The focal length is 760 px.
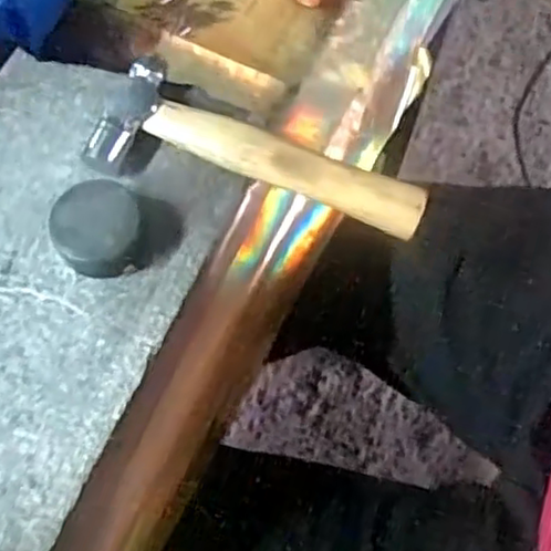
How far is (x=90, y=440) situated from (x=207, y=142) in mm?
137

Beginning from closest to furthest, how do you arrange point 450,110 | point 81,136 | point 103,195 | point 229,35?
point 103,195, point 81,136, point 229,35, point 450,110

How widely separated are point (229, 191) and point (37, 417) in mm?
127

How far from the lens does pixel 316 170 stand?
33.5cm

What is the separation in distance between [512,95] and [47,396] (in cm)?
90.8

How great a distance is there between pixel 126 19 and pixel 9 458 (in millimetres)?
260

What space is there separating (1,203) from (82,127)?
0.051m

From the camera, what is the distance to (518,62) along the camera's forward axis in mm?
1064

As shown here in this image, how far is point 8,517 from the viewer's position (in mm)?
300

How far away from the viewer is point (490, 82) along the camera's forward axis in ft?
3.473

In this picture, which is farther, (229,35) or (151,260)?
(229,35)

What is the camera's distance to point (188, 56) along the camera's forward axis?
438mm

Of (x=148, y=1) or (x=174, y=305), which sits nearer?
(x=174, y=305)

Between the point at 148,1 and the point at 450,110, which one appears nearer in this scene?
the point at 148,1

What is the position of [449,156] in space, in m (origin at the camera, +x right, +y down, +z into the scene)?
(0.236, -0.161, 1.020)

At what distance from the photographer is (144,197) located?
346mm

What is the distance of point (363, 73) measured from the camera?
451 millimetres

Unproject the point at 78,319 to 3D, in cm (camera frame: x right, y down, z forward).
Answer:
(-8.4, 1.8, 32.6)

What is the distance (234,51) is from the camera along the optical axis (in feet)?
1.445

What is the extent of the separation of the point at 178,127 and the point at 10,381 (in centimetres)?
13.0

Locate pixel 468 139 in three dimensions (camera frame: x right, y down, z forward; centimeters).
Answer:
(26.4, -18.5, 102.7)

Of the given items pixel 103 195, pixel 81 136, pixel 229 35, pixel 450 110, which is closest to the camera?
pixel 103 195

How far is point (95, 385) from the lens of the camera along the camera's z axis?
1.040 ft
